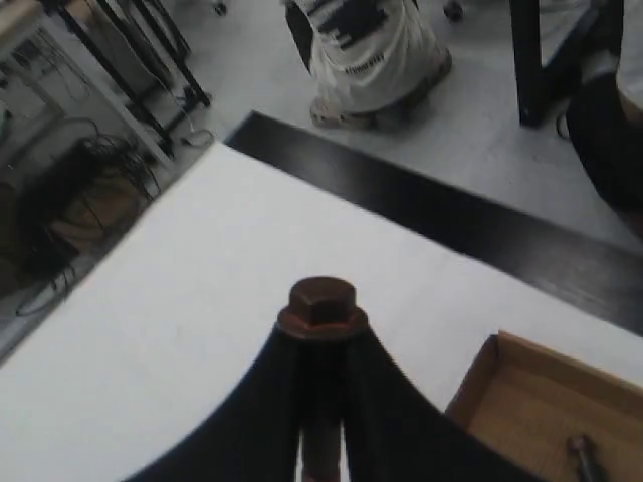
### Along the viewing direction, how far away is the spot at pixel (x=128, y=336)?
It's 60 cm away.

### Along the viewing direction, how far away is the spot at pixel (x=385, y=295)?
It's 51 cm away.

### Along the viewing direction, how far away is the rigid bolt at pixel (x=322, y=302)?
It's 10 cm away.

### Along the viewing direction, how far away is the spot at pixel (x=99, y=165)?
It's 186 cm away.

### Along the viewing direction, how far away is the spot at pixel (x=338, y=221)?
It's 59 cm away.

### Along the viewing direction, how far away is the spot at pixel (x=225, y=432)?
It's 7 cm away.

